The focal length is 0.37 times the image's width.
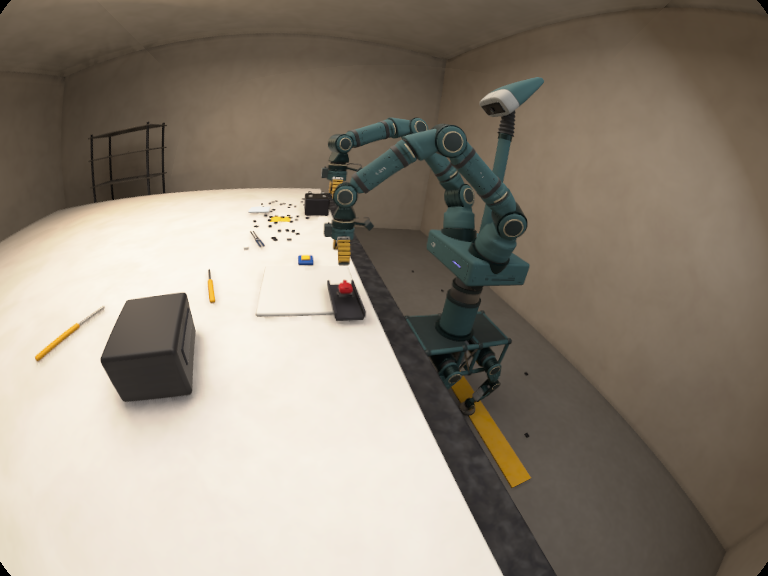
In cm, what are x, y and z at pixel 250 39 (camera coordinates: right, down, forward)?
(-187.7, -349.4, 259.0)

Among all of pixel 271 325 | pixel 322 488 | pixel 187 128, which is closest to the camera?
pixel 322 488

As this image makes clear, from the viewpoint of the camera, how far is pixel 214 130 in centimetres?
312.0

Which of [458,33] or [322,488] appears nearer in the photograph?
[322,488]

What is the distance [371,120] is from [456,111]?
1.253 meters

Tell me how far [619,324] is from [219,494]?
230.2 cm

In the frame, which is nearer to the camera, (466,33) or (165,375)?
(165,375)

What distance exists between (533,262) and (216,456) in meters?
2.689

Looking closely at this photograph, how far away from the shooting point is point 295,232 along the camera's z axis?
1.598 m

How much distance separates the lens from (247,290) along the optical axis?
95.9 cm

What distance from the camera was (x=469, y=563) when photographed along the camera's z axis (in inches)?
11.49

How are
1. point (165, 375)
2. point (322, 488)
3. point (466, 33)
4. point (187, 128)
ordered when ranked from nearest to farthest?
point (322, 488), point (165, 375), point (466, 33), point (187, 128)

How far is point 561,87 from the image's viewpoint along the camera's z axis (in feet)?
5.680

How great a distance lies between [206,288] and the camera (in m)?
0.927

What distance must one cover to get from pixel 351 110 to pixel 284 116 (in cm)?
97.3

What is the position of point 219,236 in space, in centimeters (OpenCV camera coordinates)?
(-94.0, -29.4, 142.0)

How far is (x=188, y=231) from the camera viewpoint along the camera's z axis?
145.3cm

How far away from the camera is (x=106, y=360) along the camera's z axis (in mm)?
374

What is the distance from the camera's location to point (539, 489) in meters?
1.016

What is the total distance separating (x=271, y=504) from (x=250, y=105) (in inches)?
171.91

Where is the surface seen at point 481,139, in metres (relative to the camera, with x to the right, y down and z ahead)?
(1.182, -1.800, 2.985)

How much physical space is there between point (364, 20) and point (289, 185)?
8.444 feet

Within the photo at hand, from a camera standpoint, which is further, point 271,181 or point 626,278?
point 271,181
